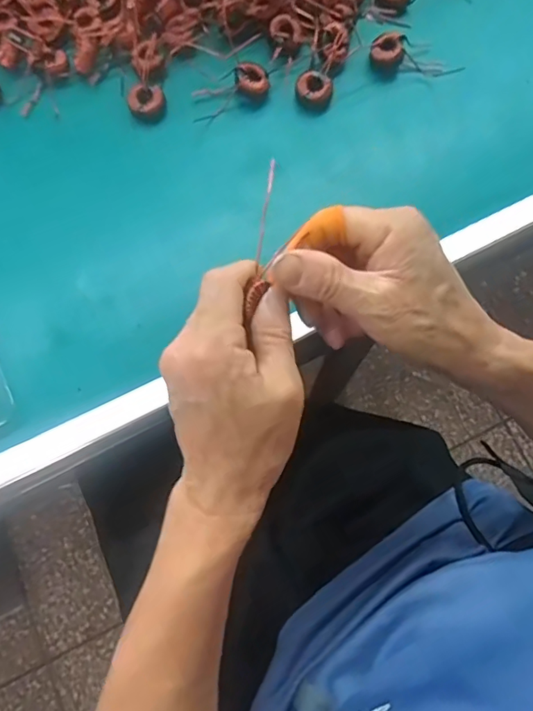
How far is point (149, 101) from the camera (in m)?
0.37
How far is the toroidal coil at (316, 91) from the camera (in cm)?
37.7
